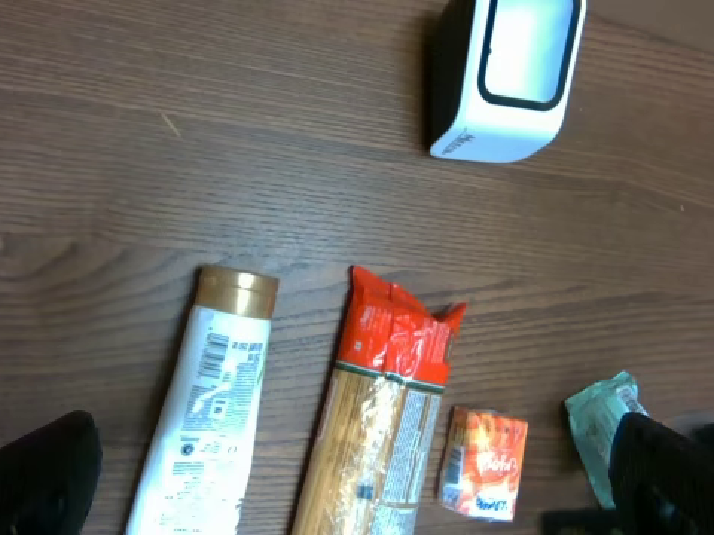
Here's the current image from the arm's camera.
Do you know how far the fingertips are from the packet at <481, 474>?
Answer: About 29.7 centimeters
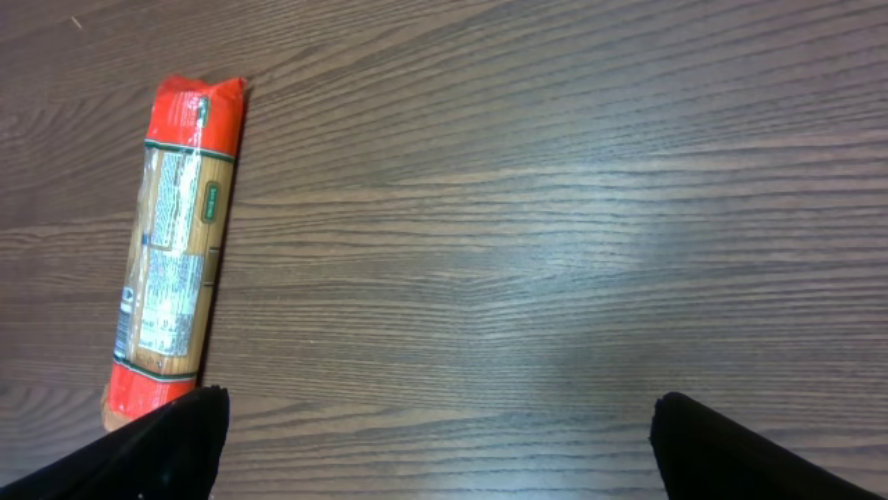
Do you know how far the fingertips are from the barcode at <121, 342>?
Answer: About 38.5 centimeters
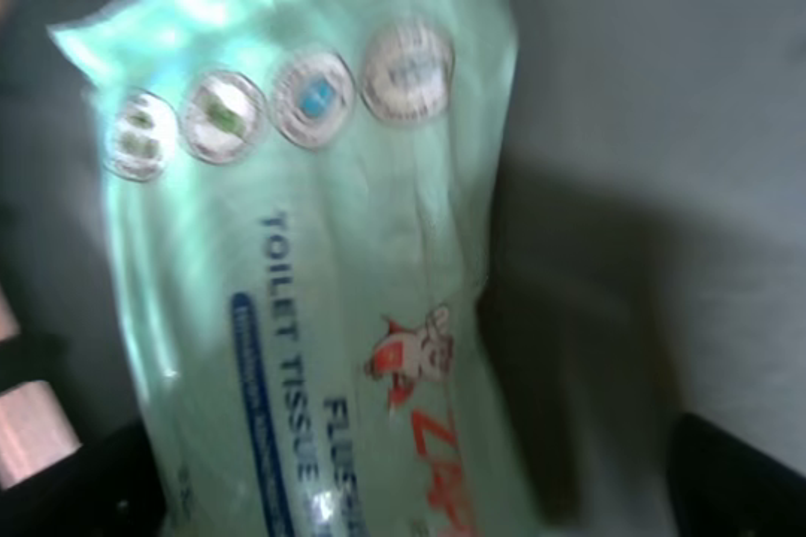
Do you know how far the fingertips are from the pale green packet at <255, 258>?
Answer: About 4.6 centimeters
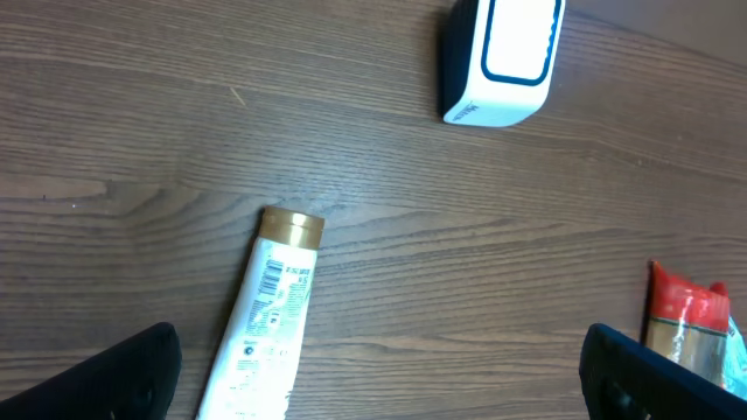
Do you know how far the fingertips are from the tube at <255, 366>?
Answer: About 22.6 centimeters
